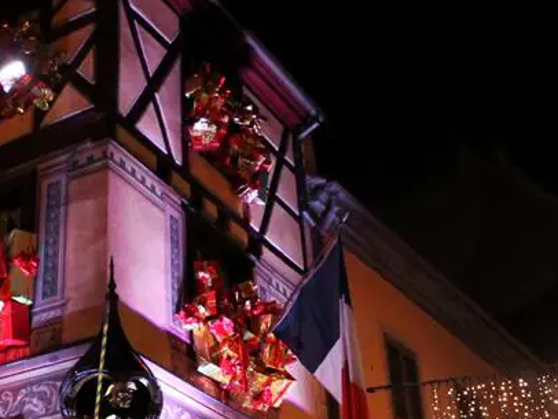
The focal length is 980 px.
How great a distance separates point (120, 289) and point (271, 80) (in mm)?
6982

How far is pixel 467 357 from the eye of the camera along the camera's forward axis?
22272 millimetres

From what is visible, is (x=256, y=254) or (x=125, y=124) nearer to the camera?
(x=125, y=124)

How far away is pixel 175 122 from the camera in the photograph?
14422 mm

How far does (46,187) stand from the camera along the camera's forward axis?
41.2 feet

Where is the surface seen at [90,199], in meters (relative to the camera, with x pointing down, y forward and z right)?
(-0.12, 12.12, -2.36)

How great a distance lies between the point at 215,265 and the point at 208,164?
207 cm

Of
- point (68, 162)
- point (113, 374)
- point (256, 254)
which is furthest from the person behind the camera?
point (256, 254)

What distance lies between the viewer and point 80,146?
41.2 feet

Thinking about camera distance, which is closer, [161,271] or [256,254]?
[161,271]

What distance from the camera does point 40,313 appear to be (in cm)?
1162

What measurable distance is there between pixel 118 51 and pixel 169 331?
3924 mm

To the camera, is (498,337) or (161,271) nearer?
(161,271)

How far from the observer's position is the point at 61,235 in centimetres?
1209

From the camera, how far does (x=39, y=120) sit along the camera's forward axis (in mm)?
13207

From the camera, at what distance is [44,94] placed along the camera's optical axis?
12947mm

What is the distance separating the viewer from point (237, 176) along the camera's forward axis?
605 inches

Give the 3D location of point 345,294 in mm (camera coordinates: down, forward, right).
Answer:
(1241, 14489, 961)

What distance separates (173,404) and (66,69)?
15.7 ft

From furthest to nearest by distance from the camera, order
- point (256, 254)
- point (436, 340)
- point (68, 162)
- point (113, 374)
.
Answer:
point (436, 340) → point (256, 254) → point (68, 162) → point (113, 374)

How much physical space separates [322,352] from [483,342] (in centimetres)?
1042

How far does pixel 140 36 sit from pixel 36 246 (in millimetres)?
3830

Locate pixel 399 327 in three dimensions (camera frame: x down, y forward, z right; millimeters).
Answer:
(2269, 19202, 2292)
